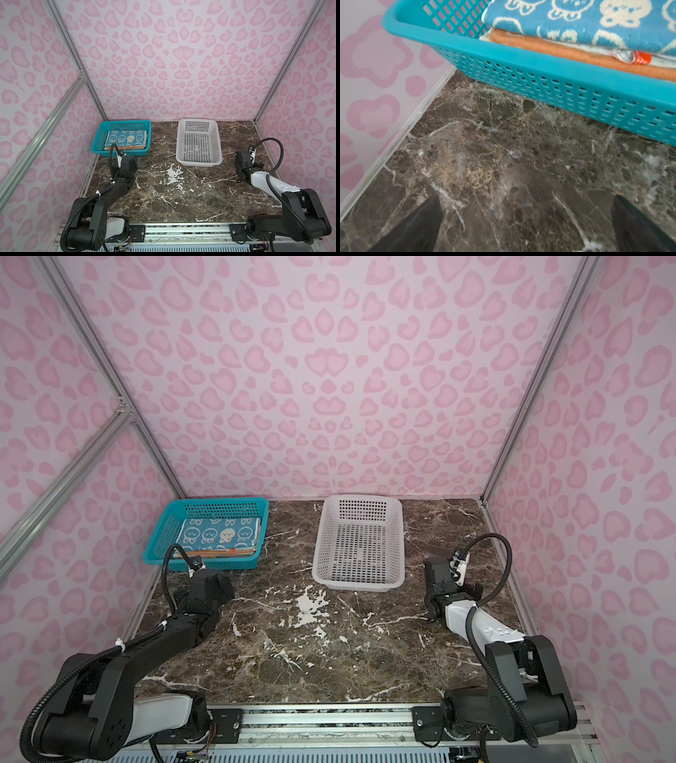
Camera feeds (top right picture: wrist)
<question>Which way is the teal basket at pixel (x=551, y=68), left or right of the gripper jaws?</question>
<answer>Right.</answer>
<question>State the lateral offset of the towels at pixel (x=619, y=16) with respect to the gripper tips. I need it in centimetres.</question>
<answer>Right 10.6 centimetres.</answer>
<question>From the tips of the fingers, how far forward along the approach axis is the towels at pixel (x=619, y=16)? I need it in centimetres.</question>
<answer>About 14.8 centimetres.</answer>
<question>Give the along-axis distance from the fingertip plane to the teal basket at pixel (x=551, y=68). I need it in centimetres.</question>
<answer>About 3.8 centimetres.</answer>
